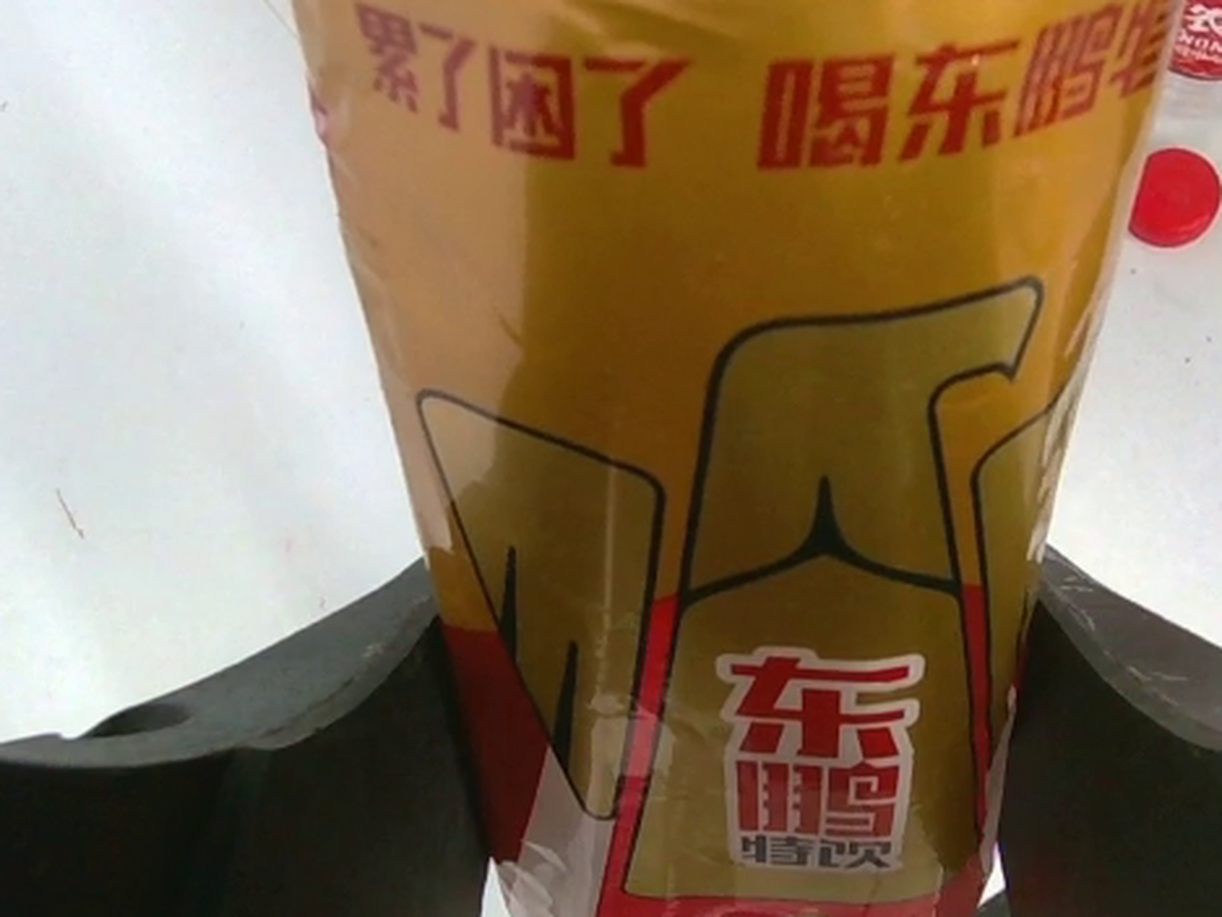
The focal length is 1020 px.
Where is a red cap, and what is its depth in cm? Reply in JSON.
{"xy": [1181, 194], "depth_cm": 33.6}
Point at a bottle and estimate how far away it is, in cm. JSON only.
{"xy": [736, 92], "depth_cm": 5.9}
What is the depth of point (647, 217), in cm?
6.4
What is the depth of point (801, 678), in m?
0.089
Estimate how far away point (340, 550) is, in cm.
38.8
